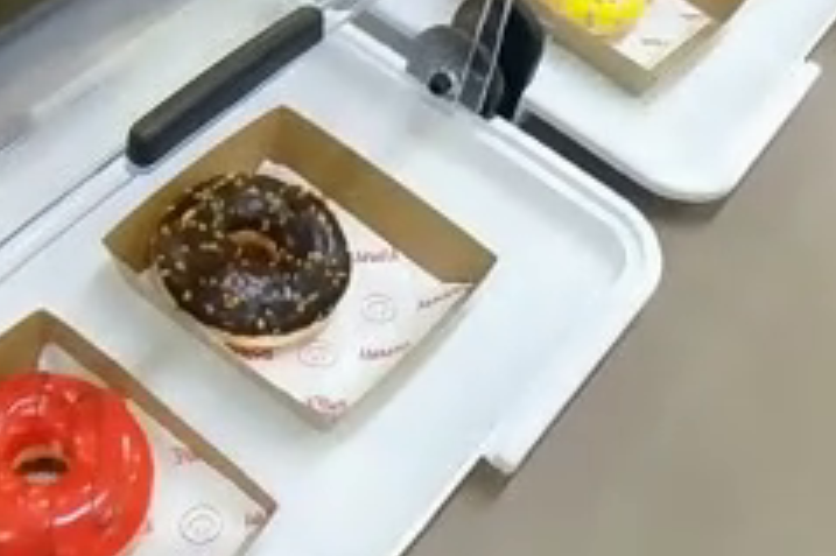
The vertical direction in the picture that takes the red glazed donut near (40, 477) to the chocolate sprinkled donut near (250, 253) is up.
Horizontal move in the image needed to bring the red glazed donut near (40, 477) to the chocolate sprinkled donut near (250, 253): right.
